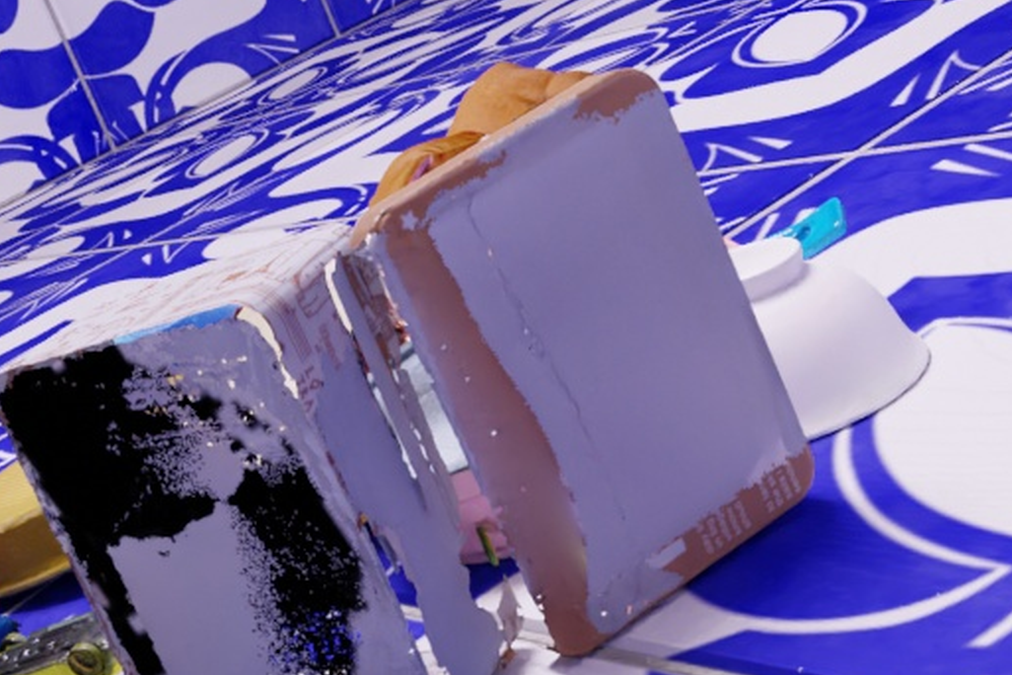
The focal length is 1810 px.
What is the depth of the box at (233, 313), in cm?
82.4
